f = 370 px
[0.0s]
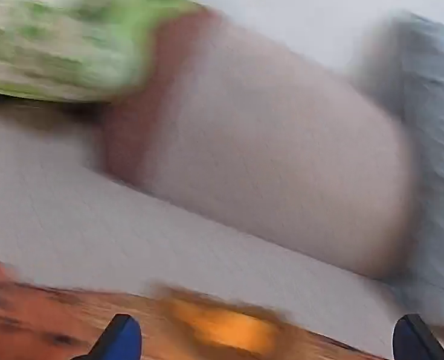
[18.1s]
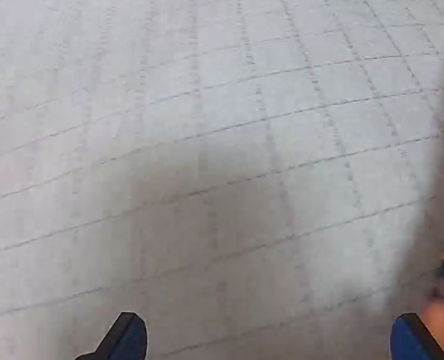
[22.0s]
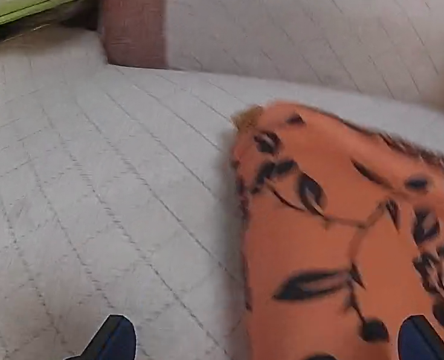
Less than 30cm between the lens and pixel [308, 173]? yes
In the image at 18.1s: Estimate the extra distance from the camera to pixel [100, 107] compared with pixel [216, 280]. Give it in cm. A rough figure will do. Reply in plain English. It's 7cm farther away.
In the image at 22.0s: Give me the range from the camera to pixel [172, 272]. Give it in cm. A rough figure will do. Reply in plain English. Pixel [172, 272] sits about 21cm away.
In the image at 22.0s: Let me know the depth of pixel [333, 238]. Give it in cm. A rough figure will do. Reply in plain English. About 17cm from the camera.
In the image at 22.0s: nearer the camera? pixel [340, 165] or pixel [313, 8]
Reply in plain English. Pretty sure it's pixel [340, 165].
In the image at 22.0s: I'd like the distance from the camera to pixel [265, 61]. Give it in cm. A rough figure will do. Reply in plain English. The camera is 42cm from pixel [265, 61].
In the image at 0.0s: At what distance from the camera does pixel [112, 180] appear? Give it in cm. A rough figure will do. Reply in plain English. It's 47cm away.
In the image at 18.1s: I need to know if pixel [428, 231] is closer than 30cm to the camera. yes
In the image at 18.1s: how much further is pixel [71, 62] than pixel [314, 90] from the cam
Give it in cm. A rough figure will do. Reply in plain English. My estimate is 5cm.
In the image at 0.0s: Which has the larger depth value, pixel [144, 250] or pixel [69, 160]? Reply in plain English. Pixel [69, 160].
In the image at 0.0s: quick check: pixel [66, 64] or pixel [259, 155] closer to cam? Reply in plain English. Looks like pixel [66, 64].
